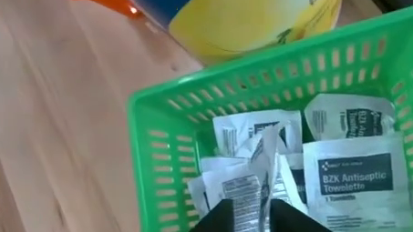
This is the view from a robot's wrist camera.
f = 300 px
Input: From the tips of the fingers, how far forward along the approach axis is the white packet at (x=249, y=197)?
[A] 4.1 centimeters [B] 7.9 centimeters [C] 2.2 centimeters
Output: A
Input: Are you pointing at the white packet at (x=249, y=197) closely enough that the miss is under 0.7 centimeters?
[A] Yes [B] No
Output: B
